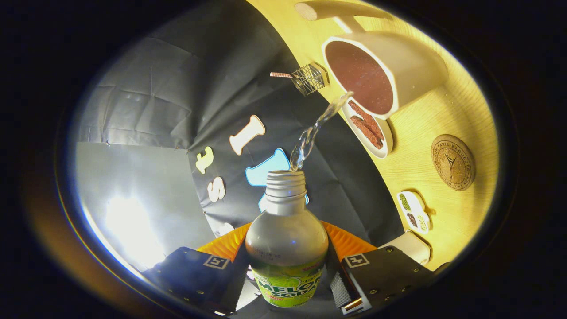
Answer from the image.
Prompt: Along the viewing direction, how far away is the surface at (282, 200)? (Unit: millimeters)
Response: 96mm

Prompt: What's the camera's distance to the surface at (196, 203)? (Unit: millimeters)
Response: 1149mm

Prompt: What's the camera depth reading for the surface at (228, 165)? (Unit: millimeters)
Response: 944mm

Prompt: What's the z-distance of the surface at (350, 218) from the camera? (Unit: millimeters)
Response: 573mm

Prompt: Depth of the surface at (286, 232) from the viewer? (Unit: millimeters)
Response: 87mm

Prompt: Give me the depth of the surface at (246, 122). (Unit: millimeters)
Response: 903mm

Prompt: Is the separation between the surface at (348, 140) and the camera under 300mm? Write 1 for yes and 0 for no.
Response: 0

